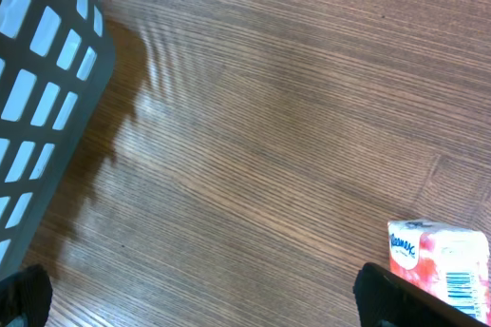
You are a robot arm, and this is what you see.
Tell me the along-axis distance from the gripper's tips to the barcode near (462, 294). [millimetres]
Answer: about 44 mm
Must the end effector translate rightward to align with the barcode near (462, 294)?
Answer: yes
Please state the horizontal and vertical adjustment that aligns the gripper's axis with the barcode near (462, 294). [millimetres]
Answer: 135 mm to the right, 55 mm down
